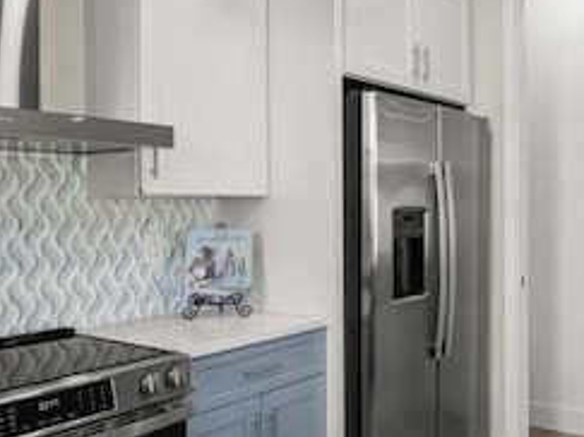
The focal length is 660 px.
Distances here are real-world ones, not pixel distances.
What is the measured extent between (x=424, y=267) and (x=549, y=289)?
1368 millimetres

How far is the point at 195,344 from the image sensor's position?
87.4 inches

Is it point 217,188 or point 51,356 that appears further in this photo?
point 217,188

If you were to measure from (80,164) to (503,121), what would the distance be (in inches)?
70.9

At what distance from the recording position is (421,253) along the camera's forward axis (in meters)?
2.69

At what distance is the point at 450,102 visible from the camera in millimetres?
3085

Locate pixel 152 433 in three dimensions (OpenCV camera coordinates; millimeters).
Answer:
(-347, 589, 1993)

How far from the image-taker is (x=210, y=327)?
2.52m

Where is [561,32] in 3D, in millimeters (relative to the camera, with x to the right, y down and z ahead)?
(1561, -1098, 3581)

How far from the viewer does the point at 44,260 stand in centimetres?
252

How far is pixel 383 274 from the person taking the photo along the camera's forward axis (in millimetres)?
2528

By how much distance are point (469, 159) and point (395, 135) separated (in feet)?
1.84

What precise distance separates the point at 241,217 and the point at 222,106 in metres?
0.50

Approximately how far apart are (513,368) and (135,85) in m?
2.06

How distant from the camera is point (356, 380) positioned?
254 cm

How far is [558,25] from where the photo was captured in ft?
11.8

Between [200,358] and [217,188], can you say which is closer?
[200,358]

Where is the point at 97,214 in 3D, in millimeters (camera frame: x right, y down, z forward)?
(-643, -15, 2646)

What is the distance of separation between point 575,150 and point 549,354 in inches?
48.0

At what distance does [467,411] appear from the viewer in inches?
116
